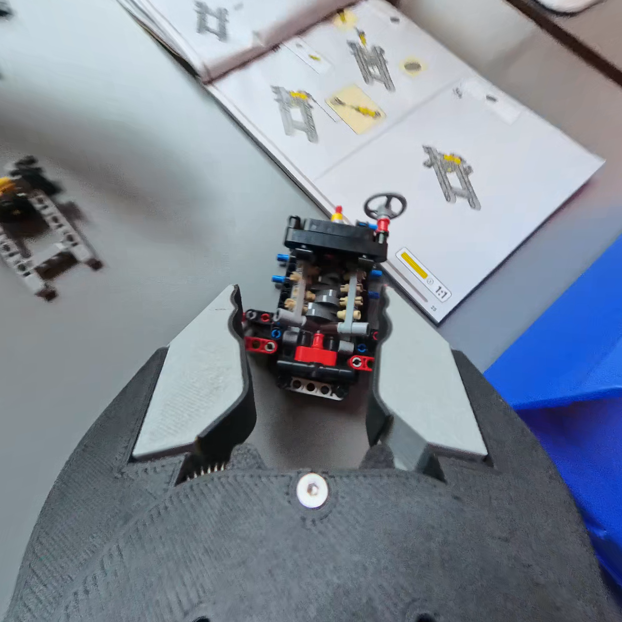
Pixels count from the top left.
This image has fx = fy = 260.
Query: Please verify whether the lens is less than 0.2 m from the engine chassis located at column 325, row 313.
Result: yep
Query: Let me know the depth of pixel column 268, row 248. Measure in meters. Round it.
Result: Close to 0.19 m.
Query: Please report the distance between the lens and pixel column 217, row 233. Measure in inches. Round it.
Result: The depth is 7 in.
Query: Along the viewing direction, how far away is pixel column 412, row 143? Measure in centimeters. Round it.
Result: Maybe 21 cm.
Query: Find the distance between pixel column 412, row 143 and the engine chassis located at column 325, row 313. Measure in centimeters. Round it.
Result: roughly 17 cm
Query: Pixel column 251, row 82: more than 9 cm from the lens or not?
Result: yep
